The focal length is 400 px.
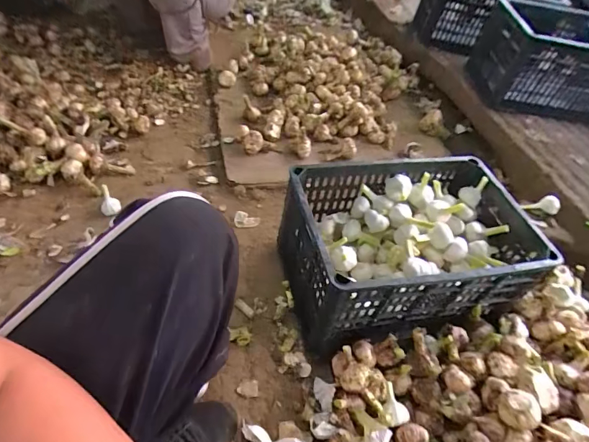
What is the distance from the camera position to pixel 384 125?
1295 millimetres

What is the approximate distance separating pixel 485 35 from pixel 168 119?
112.7 centimetres

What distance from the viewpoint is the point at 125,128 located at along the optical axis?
1.187 metres

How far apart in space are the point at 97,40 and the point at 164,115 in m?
0.604

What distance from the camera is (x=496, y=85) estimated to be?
1.250 metres

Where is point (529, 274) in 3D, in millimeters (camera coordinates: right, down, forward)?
(415, 94, 722)

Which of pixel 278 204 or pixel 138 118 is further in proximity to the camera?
pixel 138 118

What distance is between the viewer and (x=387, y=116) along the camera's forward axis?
4.375ft

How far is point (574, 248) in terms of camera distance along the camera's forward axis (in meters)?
0.962

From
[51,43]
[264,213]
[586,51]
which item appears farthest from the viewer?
[51,43]

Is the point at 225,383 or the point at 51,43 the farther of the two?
the point at 51,43

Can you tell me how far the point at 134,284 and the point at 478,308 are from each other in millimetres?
693

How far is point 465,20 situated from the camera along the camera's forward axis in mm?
1480

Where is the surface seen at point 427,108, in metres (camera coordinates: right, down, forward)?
(0.463, -0.395, 1.411)

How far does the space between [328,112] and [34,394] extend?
112.5 centimetres

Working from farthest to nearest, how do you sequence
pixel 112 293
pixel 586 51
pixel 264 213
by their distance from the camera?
pixel 586 51 → pixel 264 213 → pixel 112 293

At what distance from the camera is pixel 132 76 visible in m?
1.420

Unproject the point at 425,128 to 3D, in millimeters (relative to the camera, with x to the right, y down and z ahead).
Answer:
(424, -302, 1310)

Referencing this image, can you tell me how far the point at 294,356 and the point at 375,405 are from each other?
0.166 m

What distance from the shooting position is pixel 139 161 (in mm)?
1141

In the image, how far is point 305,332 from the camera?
0.804m

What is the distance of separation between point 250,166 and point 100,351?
801mm

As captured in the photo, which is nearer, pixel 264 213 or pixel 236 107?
pixel 264 213
